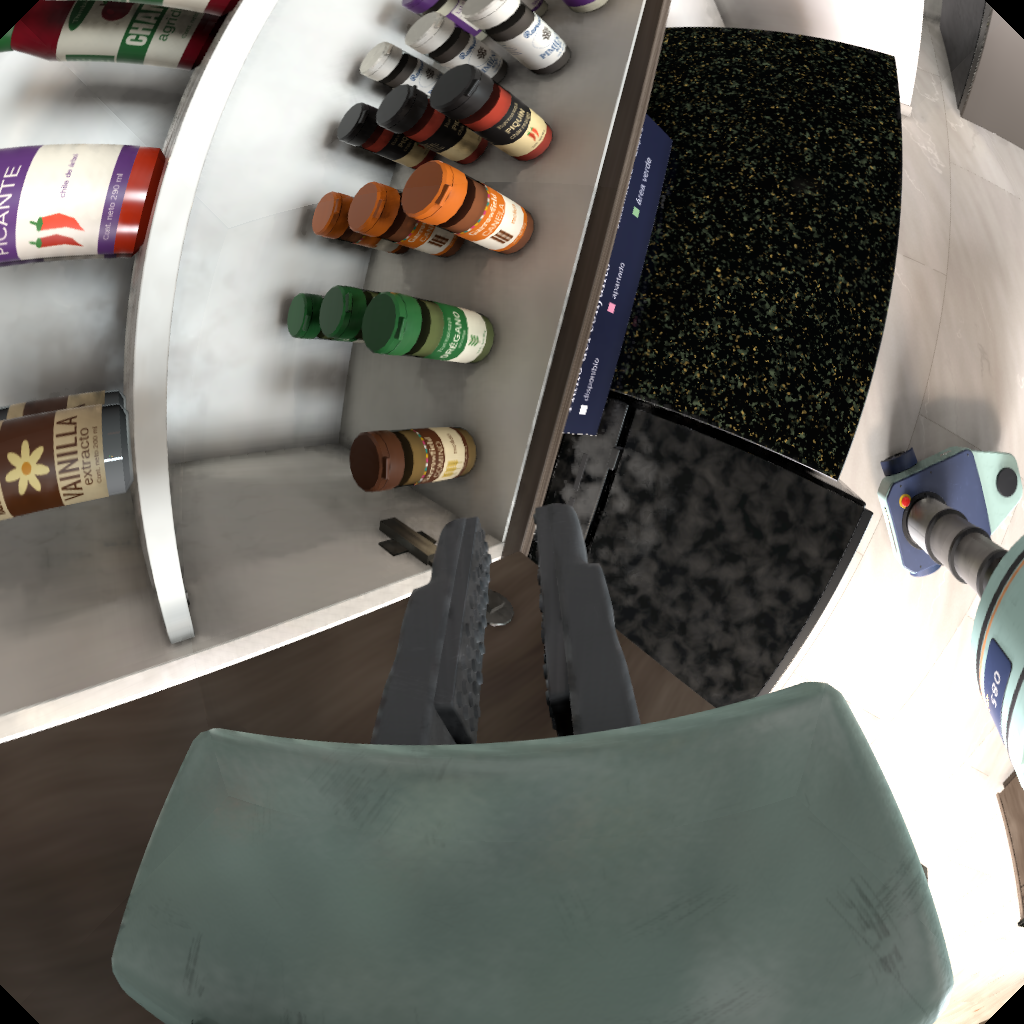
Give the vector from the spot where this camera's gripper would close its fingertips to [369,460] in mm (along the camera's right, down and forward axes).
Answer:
(-107, -35, 165)

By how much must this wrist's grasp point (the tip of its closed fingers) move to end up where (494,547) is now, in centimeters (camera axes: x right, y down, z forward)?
(-1.6, 3.5, 23.6)

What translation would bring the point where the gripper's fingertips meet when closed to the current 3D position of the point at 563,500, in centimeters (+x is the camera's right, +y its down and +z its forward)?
(12.4, -2.4, 86.9)

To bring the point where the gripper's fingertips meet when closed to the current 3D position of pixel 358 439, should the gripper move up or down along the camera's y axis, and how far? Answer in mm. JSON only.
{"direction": "up", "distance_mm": 52}

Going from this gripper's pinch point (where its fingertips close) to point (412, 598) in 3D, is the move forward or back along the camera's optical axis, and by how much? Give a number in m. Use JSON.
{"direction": "back", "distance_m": 0.048}

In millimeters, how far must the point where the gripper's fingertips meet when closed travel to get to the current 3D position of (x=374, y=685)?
139

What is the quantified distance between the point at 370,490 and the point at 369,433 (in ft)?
0.142

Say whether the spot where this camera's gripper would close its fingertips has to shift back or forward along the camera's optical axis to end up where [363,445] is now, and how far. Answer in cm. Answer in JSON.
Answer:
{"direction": "forward", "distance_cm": 16.7}

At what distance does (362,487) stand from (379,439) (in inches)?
1.65

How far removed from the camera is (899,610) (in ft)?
3.775

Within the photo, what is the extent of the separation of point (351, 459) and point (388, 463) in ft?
0.151

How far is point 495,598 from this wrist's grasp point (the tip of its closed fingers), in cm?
17.0

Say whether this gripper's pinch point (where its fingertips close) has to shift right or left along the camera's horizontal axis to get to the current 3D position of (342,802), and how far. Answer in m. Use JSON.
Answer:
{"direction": "left", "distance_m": 0.018}

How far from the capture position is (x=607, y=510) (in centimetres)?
93.3

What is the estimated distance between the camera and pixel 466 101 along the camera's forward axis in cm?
19.7

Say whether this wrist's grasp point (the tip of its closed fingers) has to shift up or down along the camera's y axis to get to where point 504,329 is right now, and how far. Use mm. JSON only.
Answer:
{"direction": "up", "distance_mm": 152}

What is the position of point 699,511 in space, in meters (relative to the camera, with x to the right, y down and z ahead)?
(0.385, -0.001, 0.804)

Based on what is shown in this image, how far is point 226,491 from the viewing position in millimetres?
330

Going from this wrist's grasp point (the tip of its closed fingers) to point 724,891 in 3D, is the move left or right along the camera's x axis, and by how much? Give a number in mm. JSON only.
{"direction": "right", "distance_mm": 17}

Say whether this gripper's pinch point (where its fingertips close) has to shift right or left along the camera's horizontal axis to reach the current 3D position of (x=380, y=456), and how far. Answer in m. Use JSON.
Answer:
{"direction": "left", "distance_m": 0.095}
